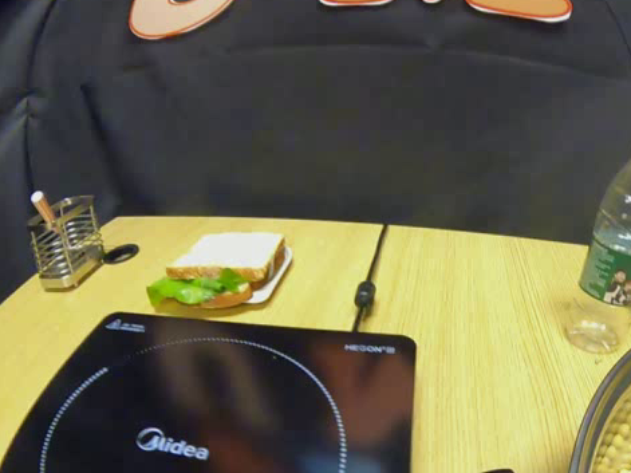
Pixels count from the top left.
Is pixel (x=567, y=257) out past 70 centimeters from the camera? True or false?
False
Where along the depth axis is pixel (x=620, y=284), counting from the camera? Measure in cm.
25.2 centimeters
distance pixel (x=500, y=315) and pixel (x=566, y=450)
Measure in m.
0.182 meters
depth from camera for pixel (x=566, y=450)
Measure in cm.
19.8 centimeters
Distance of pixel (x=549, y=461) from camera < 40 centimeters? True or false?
True
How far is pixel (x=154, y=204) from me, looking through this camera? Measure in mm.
814 millimeters
